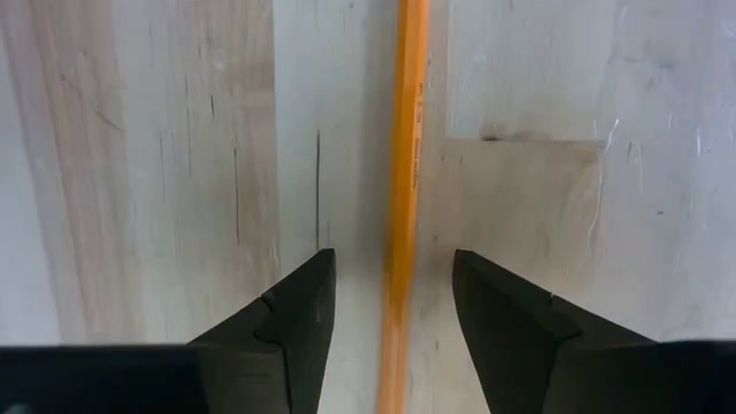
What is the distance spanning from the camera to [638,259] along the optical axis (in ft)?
0.337

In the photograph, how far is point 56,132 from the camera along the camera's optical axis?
0.105 m

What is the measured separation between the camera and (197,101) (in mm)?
101

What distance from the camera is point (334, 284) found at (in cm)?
9.9

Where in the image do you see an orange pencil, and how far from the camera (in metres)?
(408, 138), 0.098 metres

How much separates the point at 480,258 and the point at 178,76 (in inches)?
3.73

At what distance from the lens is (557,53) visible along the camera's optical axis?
95 mm

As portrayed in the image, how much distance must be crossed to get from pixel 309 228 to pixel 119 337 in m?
0.071

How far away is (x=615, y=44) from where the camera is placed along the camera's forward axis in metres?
0.094

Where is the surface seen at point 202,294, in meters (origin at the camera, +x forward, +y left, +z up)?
(0.111, 0.049, -0.027)

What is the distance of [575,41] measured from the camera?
0.094 meters

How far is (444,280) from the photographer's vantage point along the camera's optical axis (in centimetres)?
10.7

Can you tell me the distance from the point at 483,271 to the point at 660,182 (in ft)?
0.184

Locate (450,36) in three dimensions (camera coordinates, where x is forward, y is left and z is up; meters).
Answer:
(0.095, -0.022, 0.043)

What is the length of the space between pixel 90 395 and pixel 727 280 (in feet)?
0.469
